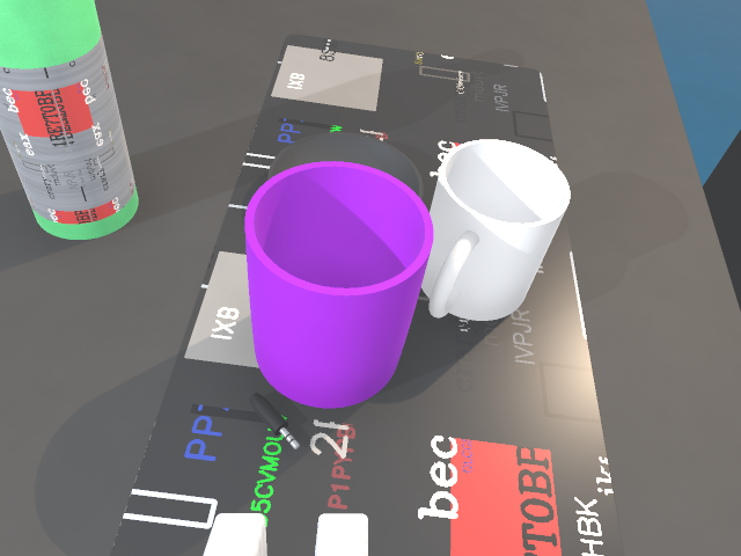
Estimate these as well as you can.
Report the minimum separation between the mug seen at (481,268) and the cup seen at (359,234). about 1.0 centimetres
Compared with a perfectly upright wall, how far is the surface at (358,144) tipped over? about 40°
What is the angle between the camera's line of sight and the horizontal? about 49°
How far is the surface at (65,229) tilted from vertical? about 0°
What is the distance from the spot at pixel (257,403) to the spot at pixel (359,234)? about 11.4 centimetres
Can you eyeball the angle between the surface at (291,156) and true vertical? about 41°
